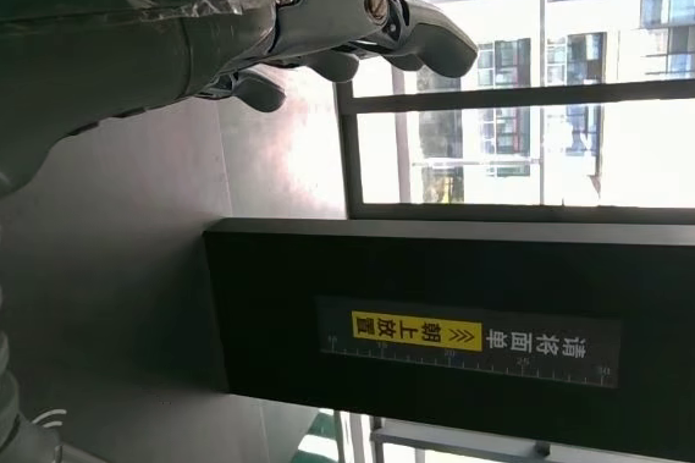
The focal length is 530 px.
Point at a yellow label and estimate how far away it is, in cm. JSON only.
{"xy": [439, 332], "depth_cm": 35.8}
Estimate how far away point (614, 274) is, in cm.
31.0
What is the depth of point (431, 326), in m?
0.358
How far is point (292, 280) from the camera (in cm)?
38.9
